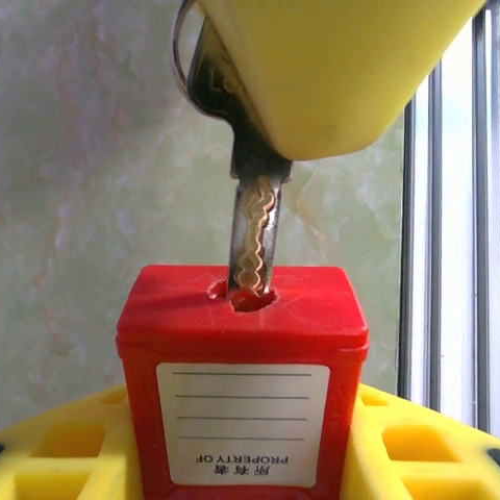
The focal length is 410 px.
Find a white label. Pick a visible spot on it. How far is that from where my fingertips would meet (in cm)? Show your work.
Where the fingertips would meet: at (241, 377), depth ≈ 9.5 cm
White label: at (242, 424), depth ≈ 6.7 cm
Ahead = object depth - fingertip depth = 6.7 - 9.5 = -2.8 cm
Right of the fingertips ≈ 0.0 cm
Down from the fingertips ≈ -0.1 cm
Total distance = √(ahead² + right² + down²) = √((-2.8)² + 0.0² + (-0.1)²) = 2.8 cm
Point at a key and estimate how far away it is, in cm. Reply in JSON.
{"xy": [217, 93], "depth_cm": 6.0}
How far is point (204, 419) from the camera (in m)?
0.07
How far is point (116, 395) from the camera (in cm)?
8.1
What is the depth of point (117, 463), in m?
0.06
